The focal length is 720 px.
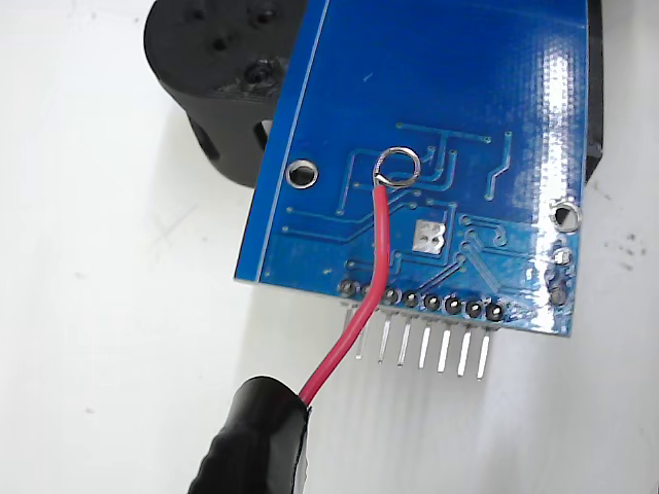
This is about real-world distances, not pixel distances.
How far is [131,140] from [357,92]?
5.26 inches

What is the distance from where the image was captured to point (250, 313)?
26.2 cm

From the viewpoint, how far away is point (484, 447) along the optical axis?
23.7cm

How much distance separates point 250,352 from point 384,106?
10.8 cm

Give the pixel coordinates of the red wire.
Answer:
[380,259]

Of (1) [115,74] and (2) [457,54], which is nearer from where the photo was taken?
(2) [457,54]

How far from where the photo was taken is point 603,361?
0.795 feet

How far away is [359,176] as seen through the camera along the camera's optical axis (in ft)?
0.627

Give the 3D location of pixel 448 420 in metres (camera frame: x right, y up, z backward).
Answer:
(0.035, -0.060, -0.242)

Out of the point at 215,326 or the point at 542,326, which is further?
the point at 215,326

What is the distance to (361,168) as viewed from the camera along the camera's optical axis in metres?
0.192

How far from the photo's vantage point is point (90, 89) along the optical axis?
30.5cm

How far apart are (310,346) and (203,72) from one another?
10.5cm

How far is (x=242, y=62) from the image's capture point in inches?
8.43

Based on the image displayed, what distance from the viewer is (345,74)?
7.98 inches

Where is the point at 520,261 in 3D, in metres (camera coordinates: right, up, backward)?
(0.044, -0.003, -0.179)

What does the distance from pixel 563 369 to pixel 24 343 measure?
0.216 metres

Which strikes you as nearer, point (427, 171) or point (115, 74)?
point (427, 171)
